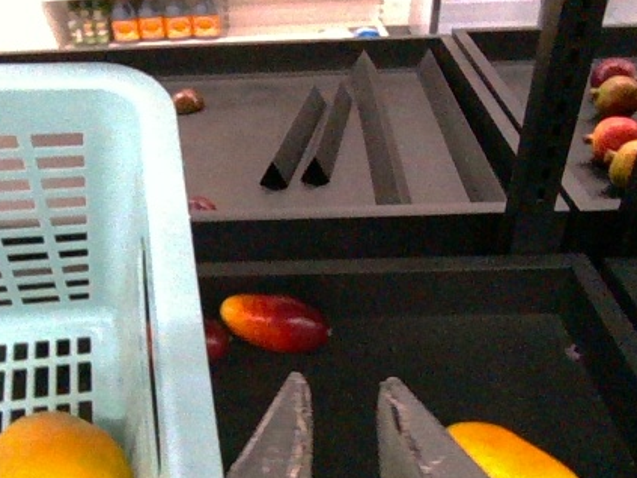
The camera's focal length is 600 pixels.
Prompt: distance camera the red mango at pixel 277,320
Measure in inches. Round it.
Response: The depth is 26 inches.

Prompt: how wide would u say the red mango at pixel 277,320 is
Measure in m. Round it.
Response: I'd estimate 0.06 metres.

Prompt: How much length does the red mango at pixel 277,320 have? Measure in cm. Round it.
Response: That's around 12 centimetres.

